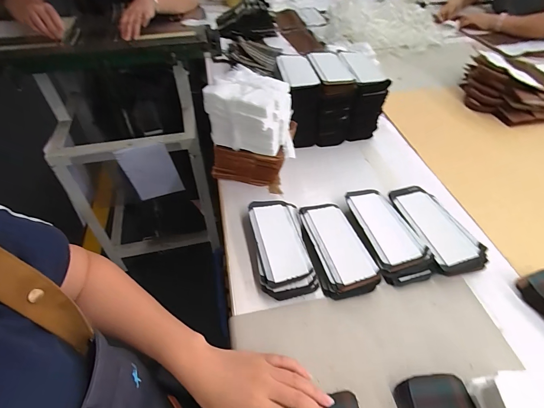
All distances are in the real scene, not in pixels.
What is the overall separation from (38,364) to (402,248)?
0.46 meters

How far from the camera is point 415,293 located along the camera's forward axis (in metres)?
0.46

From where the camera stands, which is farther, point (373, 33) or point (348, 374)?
point (373, 33)

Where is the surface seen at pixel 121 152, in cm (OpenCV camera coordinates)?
(-42.6, -14.5, 86.5)

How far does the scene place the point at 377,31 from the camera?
1.11 meters

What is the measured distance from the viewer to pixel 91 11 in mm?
968

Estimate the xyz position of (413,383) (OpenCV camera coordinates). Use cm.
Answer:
(16.7, 21.1, 36.2)

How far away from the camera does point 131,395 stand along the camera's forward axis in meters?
0.28

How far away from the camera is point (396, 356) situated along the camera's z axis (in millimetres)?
397

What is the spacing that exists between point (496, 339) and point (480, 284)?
0.09 metres

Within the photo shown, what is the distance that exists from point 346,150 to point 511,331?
0.44 m

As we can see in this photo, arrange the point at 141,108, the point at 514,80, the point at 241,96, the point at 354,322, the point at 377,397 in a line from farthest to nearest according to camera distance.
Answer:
the point at 141,108, the point at 514,80, the point at 241,96, the point at 354,322, the point at 377,397

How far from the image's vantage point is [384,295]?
1.494ft

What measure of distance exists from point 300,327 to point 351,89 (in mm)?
472

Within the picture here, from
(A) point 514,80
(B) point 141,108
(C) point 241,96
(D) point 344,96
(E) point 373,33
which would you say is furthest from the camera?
(B) point 141,108

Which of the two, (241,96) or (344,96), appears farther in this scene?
(344,96)

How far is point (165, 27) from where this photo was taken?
0.83 metres

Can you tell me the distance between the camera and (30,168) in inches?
35.84

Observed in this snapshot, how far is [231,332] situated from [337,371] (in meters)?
0.15

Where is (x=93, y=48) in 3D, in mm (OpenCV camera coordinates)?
(-461, -402, 793)

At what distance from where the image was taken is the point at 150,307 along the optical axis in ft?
1.32

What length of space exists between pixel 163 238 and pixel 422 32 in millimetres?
1242

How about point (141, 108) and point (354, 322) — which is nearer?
point (354, 322)
